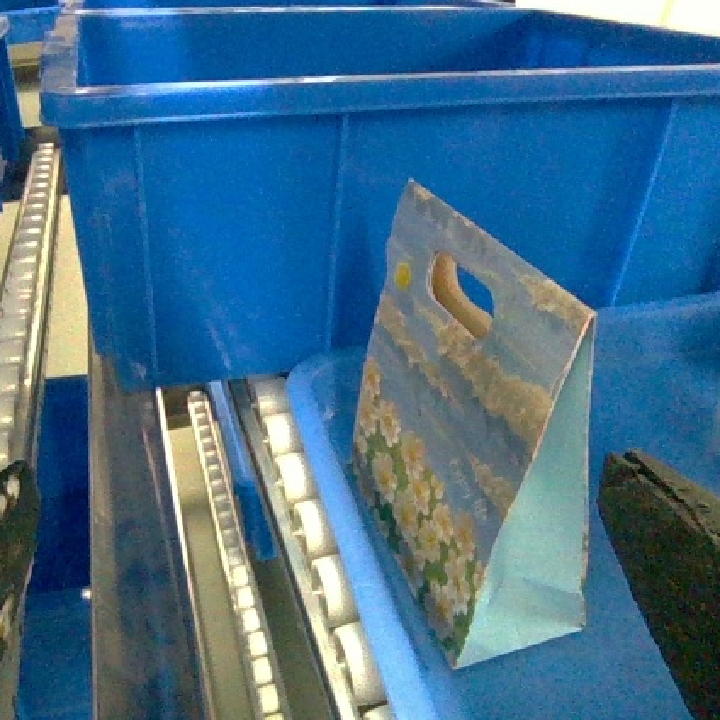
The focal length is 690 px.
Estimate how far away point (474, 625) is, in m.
0.257
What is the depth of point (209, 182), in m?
0.340
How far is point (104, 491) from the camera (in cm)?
34.4
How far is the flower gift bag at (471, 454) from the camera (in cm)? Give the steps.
Real size: about 16.5 cm
Edge pixels: (466, 665), (478, 228)
Size in the image = sqrt((478 - 466)^2 + (665 - 228)^2) = 437 px
Distance from the camera = focal length * real size / size in the image = 690 * 16.5 / 437 = 26.1 cm
